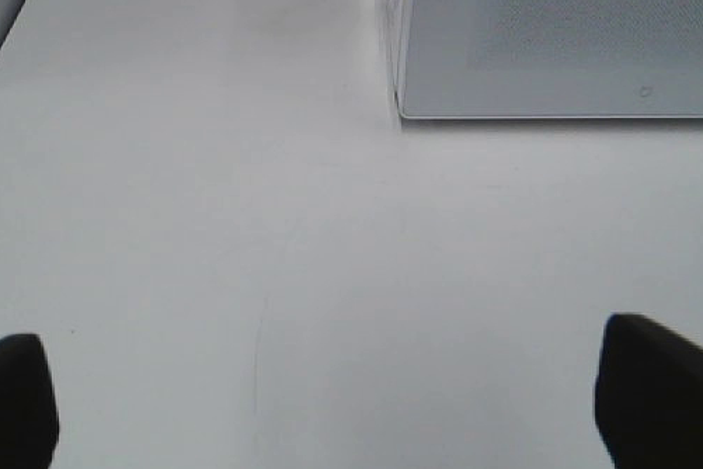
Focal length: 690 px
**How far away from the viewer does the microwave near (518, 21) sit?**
About 459 millimetres.

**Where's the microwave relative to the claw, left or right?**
Right.

